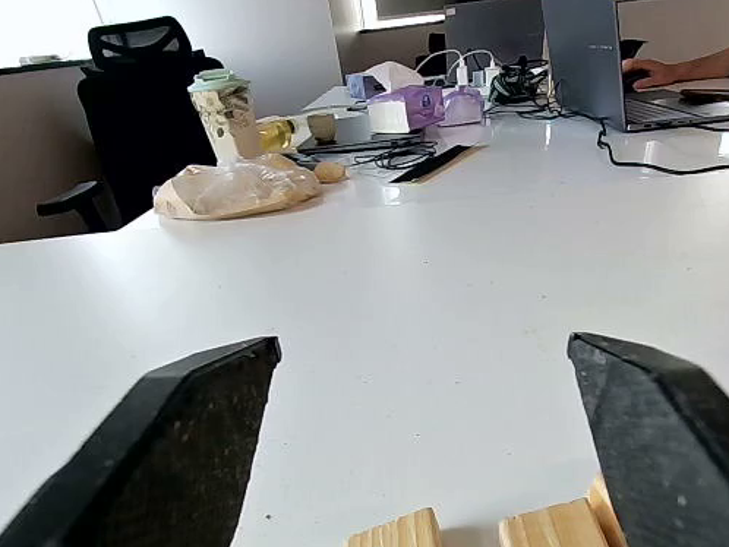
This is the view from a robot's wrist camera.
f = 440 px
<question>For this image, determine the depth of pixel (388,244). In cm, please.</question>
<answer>46.2 cm</answer>
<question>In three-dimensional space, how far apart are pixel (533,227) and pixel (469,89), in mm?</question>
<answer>675 mm</answer>
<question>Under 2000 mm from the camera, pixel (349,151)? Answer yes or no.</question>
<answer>Yes</answer>
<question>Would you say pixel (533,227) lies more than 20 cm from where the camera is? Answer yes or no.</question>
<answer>Yes</answer>
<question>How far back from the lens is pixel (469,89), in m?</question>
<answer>1.013 m</answer>
